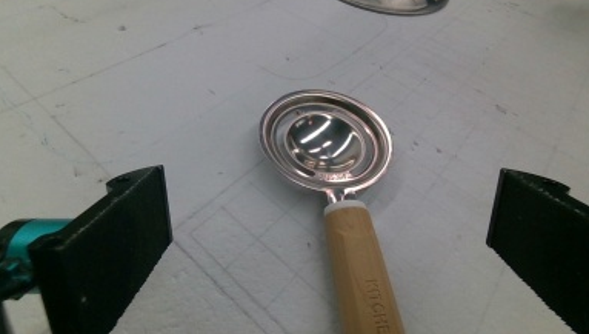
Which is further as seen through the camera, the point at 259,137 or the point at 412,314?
the point at 259,137

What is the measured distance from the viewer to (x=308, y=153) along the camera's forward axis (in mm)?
179

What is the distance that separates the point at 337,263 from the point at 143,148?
11.8 centimetres

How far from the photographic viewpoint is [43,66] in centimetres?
21.2

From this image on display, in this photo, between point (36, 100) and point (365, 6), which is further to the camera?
point (365, 6)

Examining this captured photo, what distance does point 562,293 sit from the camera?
0.223 feet

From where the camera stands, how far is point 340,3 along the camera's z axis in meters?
0.320

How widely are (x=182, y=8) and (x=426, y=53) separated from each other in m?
0.210

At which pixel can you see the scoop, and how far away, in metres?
(331, 177), 0.171 metres

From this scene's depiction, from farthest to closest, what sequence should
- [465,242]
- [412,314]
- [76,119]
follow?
[76,119] → [465,242] → [412,314]

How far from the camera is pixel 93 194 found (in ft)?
0.515

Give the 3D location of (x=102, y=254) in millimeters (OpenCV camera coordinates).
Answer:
(-38, 17, 66)

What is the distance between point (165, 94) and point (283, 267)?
0.132m

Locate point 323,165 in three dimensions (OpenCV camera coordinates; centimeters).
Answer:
(1.5, -0.1, 17.6)

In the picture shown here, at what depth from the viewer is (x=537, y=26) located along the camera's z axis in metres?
0.341

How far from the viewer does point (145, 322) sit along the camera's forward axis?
12.5cm

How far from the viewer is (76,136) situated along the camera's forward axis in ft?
0.587

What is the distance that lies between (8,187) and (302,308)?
5.74 inches
